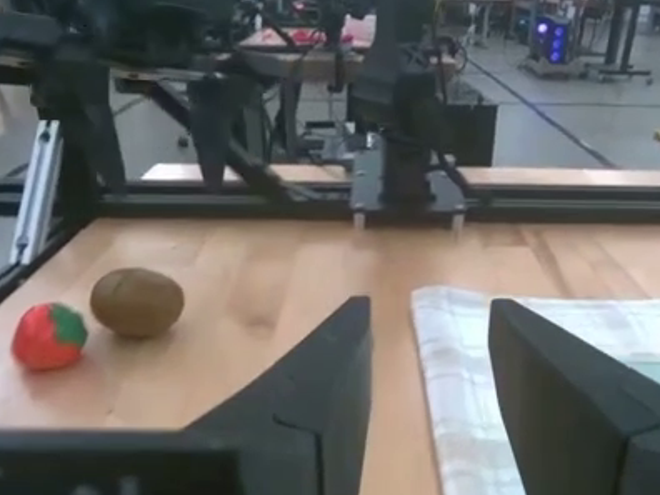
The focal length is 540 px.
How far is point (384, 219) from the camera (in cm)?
58.7
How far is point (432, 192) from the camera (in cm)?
59.9
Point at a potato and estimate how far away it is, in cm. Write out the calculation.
Position in the image: (137, 297)
Edge pixels: (90, 303), (182, 303)
Span in pixels = 182 - 90 = 92 px
Real span: about 6.3 cm
Distance = focal length * real span / span in pixels = 540 * 6.3 / 92 = 37.0 cm
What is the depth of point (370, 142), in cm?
60.0
